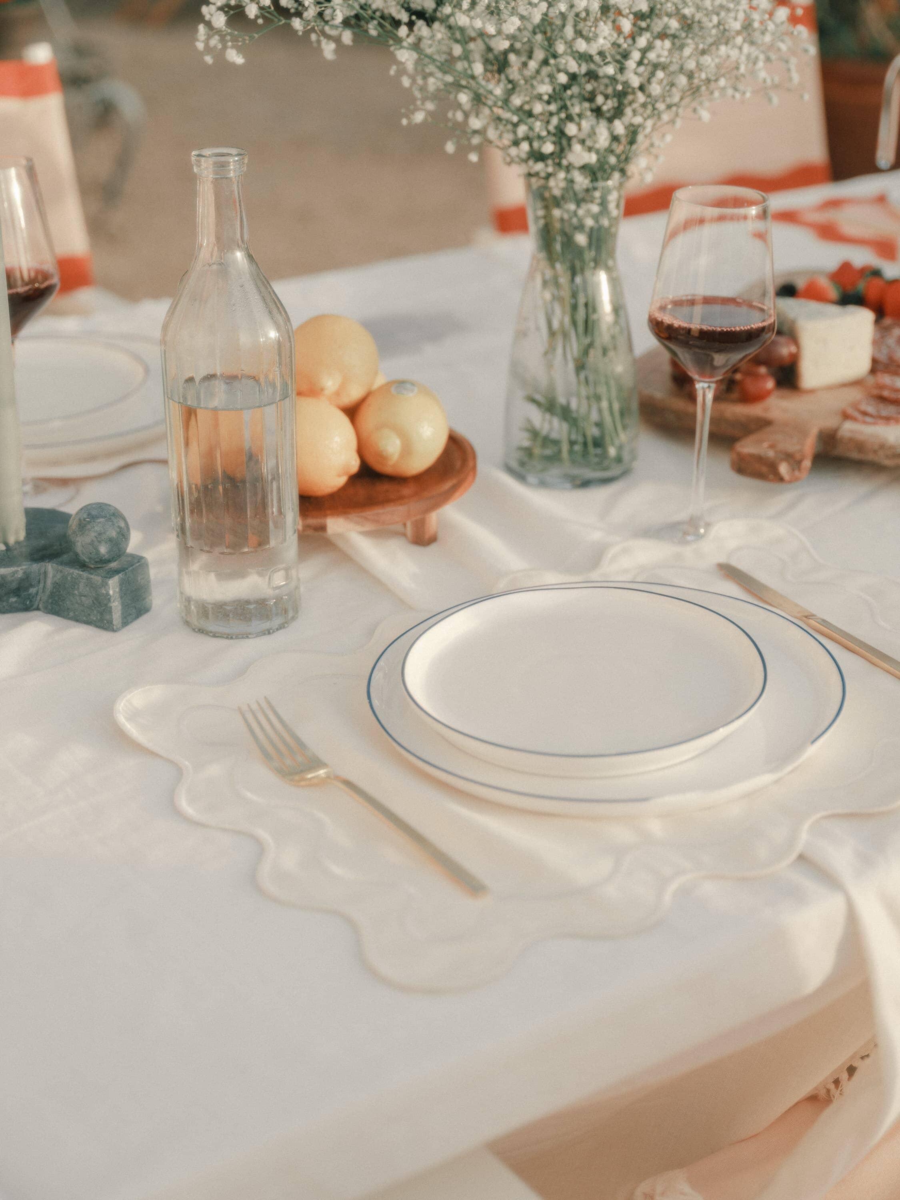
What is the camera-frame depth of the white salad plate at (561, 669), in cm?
74.5
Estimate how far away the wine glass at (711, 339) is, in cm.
90.3
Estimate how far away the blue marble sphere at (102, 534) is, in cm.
86.2
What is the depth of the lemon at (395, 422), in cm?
98.1
